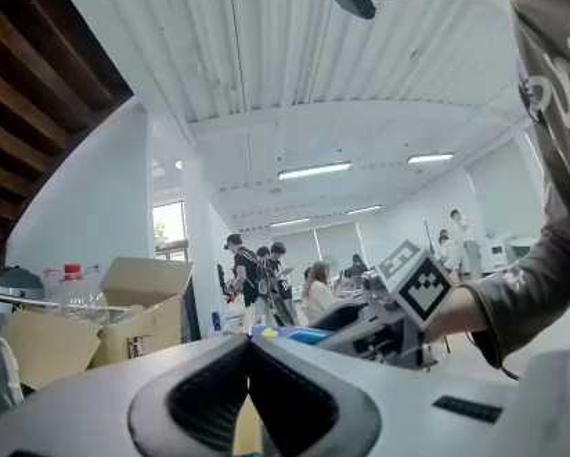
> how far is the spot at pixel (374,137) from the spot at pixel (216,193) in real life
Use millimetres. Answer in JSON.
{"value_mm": 2863}
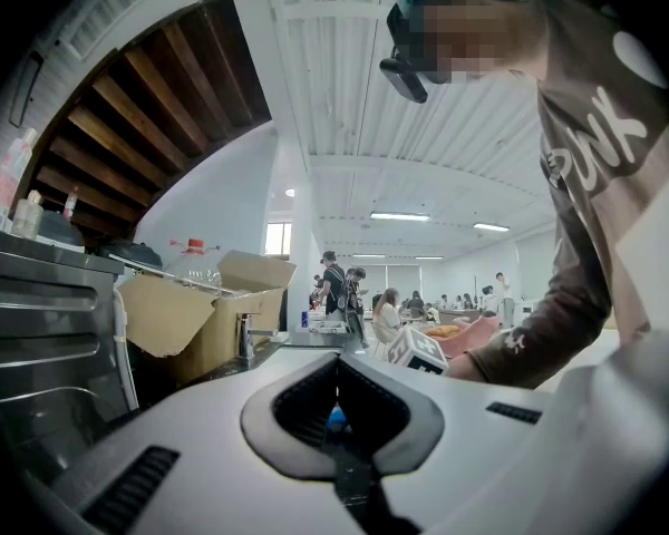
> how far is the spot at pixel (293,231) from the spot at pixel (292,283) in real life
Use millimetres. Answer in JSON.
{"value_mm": 701}
